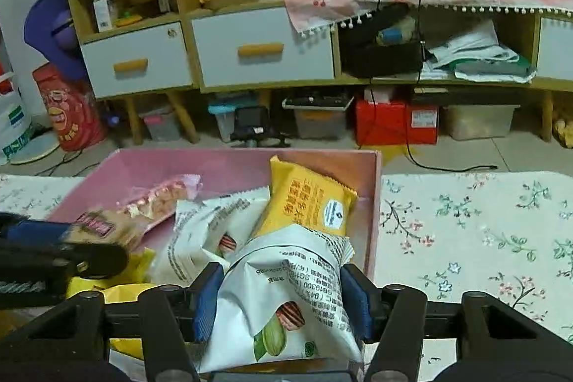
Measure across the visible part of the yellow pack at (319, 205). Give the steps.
Real size ≈ 5.1 cm
Endpoints: (270, 196), (349, 211)
Size in the image = √((349 - 270)² + (211 - 196)²) = 80 px
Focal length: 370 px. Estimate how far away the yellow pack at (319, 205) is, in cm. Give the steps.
Depth = focal length × real size / size in the image = 370 × 5.1 / 80 = 23.6 cm
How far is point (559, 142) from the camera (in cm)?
87.6
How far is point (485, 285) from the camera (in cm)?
20.6
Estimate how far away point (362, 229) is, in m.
0.260
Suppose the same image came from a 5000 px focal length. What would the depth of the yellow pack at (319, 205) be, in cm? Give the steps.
Depth = focal length × real size / size in the image = 5000 × 5.1 / 80 = 318.8 cm
